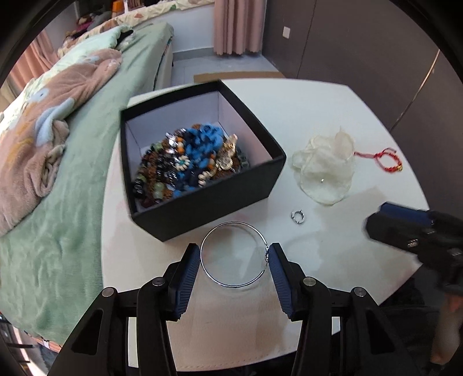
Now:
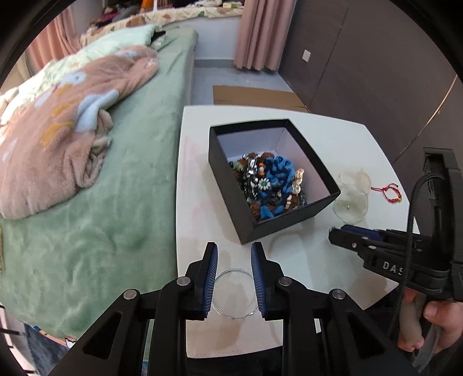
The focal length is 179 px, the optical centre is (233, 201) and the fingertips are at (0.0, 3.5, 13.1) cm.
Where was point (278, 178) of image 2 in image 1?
[202, 152]
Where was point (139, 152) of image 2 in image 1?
[84, 154]
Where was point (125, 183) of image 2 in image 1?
[70, 187]
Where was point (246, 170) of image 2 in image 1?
[164, 150]
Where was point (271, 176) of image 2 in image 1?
[193, 151]
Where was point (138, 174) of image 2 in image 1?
[80, 175]
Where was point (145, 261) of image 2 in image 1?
[82, 261]
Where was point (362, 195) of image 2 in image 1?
[342, 162]
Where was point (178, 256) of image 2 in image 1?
[102, 255]
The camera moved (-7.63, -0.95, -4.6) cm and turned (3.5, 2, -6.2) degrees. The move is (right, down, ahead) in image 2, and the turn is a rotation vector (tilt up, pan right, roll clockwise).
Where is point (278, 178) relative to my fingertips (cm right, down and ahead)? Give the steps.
In image 1: (202, 152)
Lens distortion: small
Corrected for the turn = (202, 152) rotated by (-3.5, -2, 6.2) degrees = (201, 160)
Parallax in x = 201 - 278 = -77 px
Pixels from centre = 201 - 233 = -32 px
Depth = (focal length × move right - pixels from centre × move ahead) / parallax = (179 × (-7.63) - (-32) × (-4.6)) / (-77) = (-1365.77 - 147.2) / (-77) = -1512.97 / (-77) = 19.6 cm
Right of the camera ≈ 5.2 cm
Down from the camera ≈ -2.6 cm
Offset = (right, down, depth) - fingertips = (5.2, -2.6, 19.6) - (0.0, 3.5, 13.1) = (5.2, -6.1, 6.5) cm
Is that point where the fingertips would close? no
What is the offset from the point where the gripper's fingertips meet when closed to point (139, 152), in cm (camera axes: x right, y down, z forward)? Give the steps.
In image 1: (84, 154)
Lens distortion: too large to triangulate
Depth ≈ 22.6 cm
Right of the camera ≈ -13.5 cm
Down from the camera ≈ -7.0 cm
Offset = (right, down, depth) - fingertips = (-13.5, -7.0, 22.6) - (0.0, 3.5, 13.1) = (-13.5, -10.5, 9.5) cm
Is that point where the fingertips would close? no
